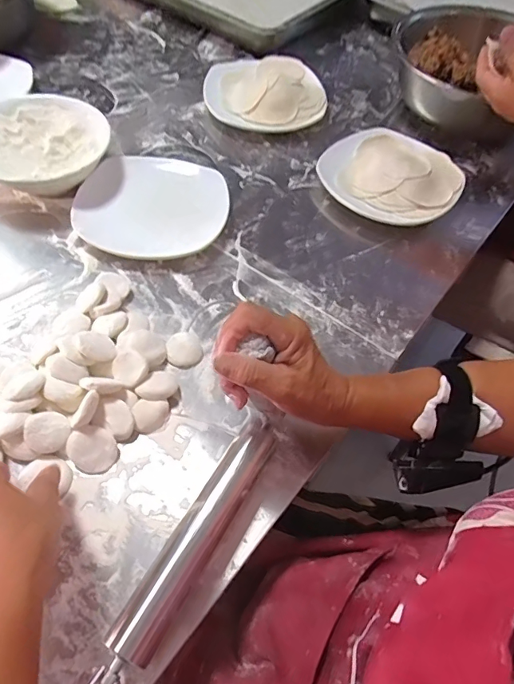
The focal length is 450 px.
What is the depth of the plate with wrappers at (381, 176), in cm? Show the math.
Endpoints: (326, 149), (451, 209)
Real size ≈ 18.6 cm
Size in pixels = √((451 − 326)² + (209 − 149)²) = 139 px
Depth = focal length × real size ÷ size in pixels = 450 × 18.6 ÷ 139 = 60.2 cm
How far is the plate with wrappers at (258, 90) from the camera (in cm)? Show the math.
Endpoints: (203, 102), (324, 88)
Real size ≈ 18.4 cm
Size in pixels = √((324 − 203)² + (102 − 88)²) = 122 px
Depth = focal length × real size ÷ size in pixels = 450 × 18.4 ÷ 122 = 67.9 cm
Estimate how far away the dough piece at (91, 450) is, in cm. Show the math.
Endpoints: (65, 450), (118, 450)
Real size ≈ 4.8 cm
Size in pixels = 118 − 65 = 53 px
Depth = focal length × real size ÷ size in pixels = 450 × 4.8 ÷ 53 = 40.8 cm
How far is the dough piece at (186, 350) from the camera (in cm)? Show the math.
Endpoints: (165, 350), (203, 350)
Real size ≈ 3.9 cm
Size in pixels = 203 − 165 = 38 px
Depth = focal length × real size ÷ size in pixels = 450 × 3.9 ÷ 38 = 46.2 cm
